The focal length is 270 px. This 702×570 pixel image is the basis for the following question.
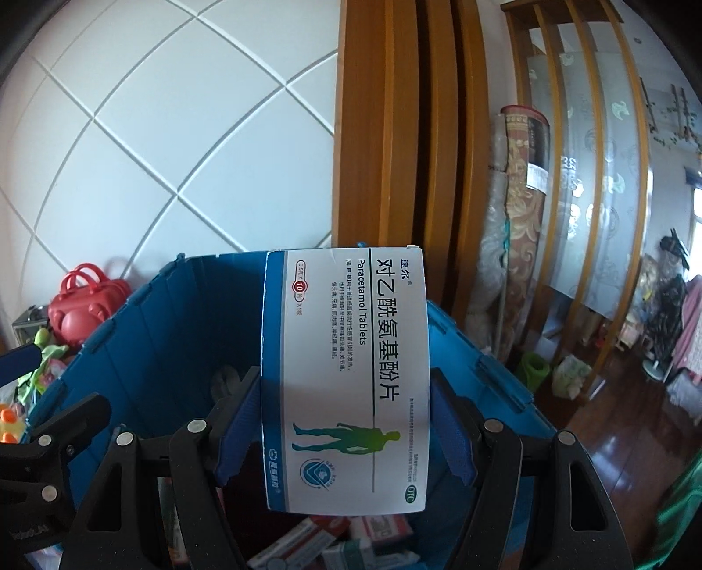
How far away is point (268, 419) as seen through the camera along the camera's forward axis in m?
0.098

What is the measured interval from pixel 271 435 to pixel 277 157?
2.331ft

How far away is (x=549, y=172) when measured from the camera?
74.7 centimetres

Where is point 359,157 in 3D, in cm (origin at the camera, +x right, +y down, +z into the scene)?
(3.5, -35.4, 60.6)

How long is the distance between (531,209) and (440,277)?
45.2 centimetres

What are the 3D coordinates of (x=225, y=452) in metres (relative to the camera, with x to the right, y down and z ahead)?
(-0.036, 0.046, 0.066)

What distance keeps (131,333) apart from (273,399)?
0.962 ft

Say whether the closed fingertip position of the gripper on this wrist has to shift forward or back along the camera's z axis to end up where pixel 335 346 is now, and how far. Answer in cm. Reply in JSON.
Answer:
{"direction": "back", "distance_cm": 2.3}

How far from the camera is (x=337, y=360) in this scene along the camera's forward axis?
105 millimetres

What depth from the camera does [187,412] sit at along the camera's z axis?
0.376 metres

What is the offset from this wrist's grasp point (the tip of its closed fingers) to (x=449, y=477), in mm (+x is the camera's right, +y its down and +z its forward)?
(102, 140, 82)

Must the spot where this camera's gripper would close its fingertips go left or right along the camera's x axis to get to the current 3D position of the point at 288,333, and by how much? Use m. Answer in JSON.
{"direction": "left", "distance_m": 0.025}

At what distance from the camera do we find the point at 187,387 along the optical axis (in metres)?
0.399

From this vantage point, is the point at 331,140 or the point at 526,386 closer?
the point at 331,140

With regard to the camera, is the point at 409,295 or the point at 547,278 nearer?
the point at 409,295

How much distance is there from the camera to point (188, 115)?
19.56 inches

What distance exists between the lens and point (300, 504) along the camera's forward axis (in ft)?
0.285

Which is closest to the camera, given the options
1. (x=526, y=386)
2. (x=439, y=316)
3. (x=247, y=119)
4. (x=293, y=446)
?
(x=293, y=446)

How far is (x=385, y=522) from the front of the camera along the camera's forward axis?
0.849ft

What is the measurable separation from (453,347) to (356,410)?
16.9 cm

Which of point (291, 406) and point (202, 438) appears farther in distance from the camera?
point (291, 406)

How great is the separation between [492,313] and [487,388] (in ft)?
2.835

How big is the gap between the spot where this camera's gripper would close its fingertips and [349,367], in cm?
2.7

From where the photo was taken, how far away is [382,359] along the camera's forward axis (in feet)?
0.343

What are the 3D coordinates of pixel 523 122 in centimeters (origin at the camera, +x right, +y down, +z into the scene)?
(63.4, -63.4, 65.2)

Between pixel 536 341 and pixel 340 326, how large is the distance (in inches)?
54.02

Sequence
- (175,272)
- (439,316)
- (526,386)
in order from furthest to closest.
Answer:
1. (526,386)
2. (175,272)
3. (439,316)
